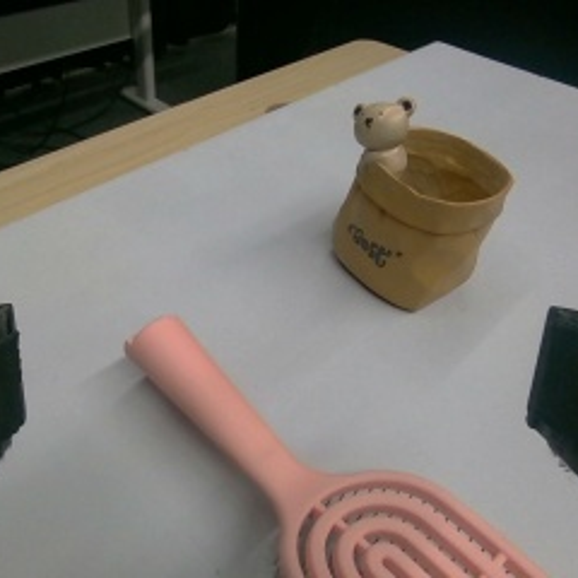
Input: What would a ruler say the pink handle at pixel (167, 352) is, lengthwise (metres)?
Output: Roughly 0.095 m.
